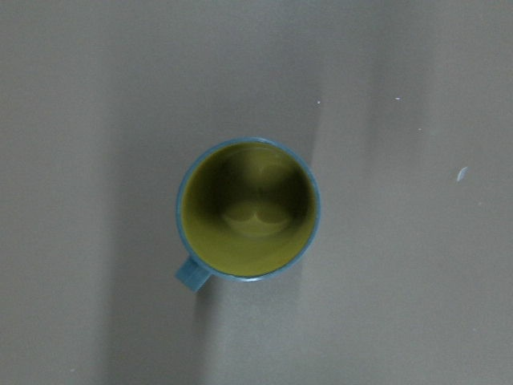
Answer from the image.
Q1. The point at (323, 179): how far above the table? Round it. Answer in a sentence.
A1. Its height is 0 centimeters.

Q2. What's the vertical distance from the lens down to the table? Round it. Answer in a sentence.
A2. It's 30 centimeters up.

